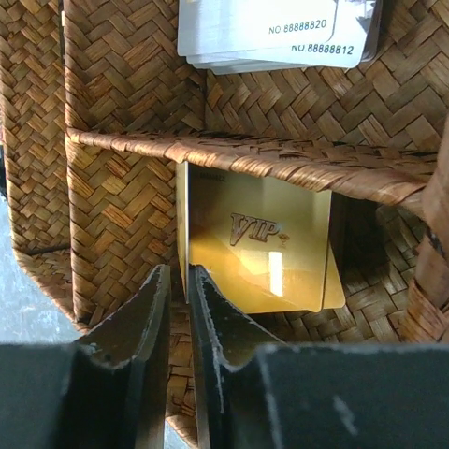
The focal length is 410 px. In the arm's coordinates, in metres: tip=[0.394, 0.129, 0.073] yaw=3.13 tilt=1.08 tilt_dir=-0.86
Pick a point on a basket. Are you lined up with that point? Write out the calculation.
Basket: at (431, 131)
Spot straight below the gripper: (257, 255)
Offset right in the image ≈ 0.059 m
Offset up in the image ≈ 0.050 m
Image right, in the arm's axes = (cos(yaw), sin(yaw)) = (cos(3.13), sin(3.13)) = (-1.000, 0.012)
Image up, in the arm's axes = (-sin(yaw), cos(yaw)) = (-0.012, -1.000)
Move = offset right × image right + offset up × image up = 0.059 × (-1.000, 0.012) + 0.050 × (-0.012, -1.000) = (-0.060, -0.049) m
Goal = tip + move = (0.394, 0.129) + (-0.060, -0.049) = (0.334, 0.080) m
Distance to move = √((-0.060)² + (-0.049)²) = 0.077 m
Lined up (within 0.02 m)? 0.077 ≥ 0.02, so no
